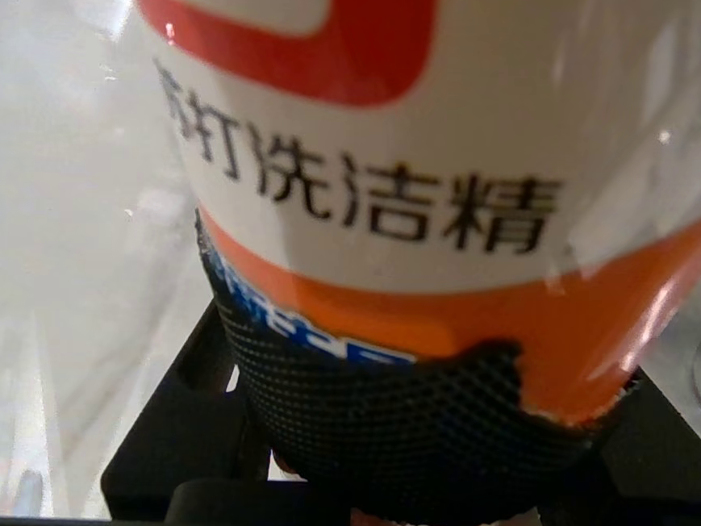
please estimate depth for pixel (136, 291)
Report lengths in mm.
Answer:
approximately 391 millimeters
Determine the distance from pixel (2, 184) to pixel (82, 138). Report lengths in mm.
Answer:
approximately 59 millimeters
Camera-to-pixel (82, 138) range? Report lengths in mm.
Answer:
approximately 344 millimeters
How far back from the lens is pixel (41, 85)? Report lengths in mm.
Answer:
approximately 325 millimeters
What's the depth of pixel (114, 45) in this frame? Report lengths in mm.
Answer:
approximately 330 millimeters
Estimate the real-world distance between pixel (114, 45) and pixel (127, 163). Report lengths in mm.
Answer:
approximately 76 millimeters
